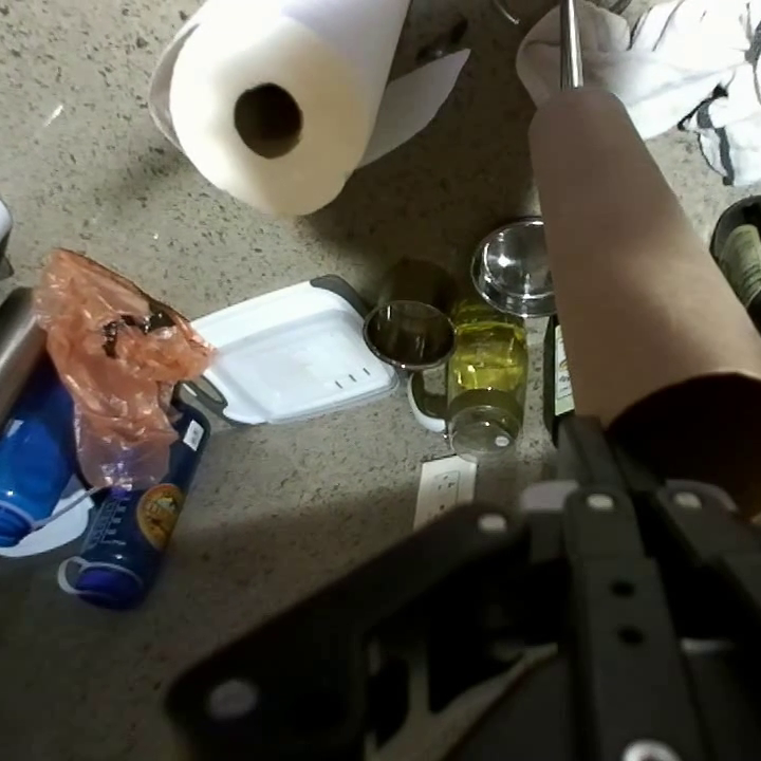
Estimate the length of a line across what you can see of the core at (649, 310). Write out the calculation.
Real span ≈ 4.2 cm
Edges: (567, 360), (718, 268)
Apparent span = √((718 - 567)² + (360 - 268)²) = 177 px
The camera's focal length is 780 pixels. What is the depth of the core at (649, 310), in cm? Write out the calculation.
Distance = focal length · real span / apparent span = 780 · 4.2 / 177 = 18.5 cm
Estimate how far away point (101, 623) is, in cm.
99.7
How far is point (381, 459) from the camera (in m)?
0.949
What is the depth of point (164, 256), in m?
0.905
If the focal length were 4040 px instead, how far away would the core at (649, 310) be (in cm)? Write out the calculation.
Distance = focal length · real span / apparent span = 4040 · 4.2 / 177 = 95.9 cm
